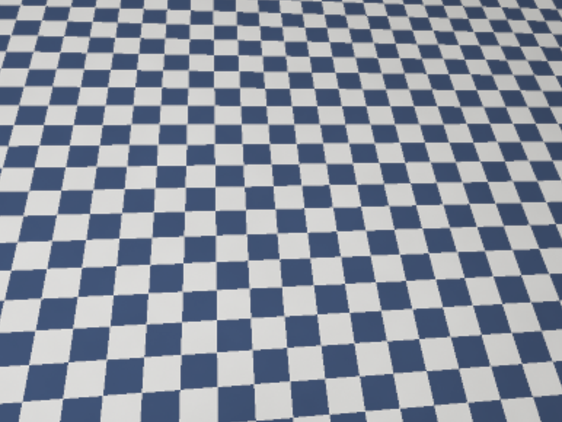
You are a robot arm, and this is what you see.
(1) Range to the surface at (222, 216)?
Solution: The camera is 298 mm from the surface at (222, 216).
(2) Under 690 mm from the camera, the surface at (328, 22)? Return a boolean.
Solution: True
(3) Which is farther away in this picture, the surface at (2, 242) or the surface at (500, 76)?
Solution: I think the surface at (500, 76).
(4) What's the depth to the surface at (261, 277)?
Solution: About 276 mm.
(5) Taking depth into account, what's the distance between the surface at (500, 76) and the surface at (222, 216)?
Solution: About 236 mm.
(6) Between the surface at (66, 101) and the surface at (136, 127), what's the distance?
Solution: roughly 49 mm
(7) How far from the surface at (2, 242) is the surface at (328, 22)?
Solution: Estimated: 272 mm.
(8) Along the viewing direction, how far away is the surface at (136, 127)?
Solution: Around 335 mm.
